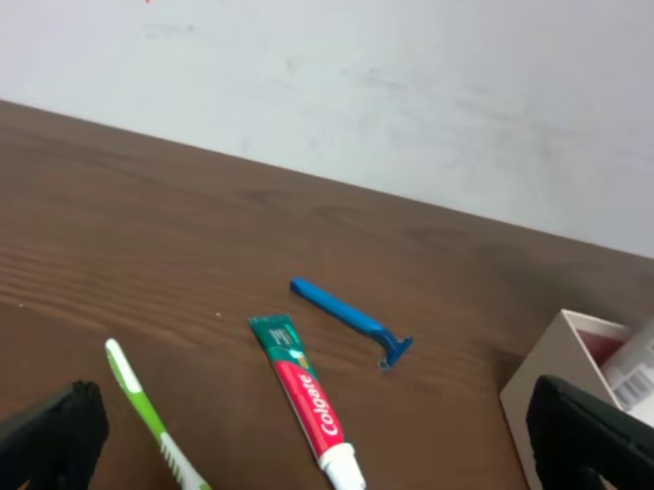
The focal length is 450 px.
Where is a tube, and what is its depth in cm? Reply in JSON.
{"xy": [273, 326], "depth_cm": 33.4}
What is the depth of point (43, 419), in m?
0.07
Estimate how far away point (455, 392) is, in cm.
34.0
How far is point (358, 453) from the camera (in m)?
0.28
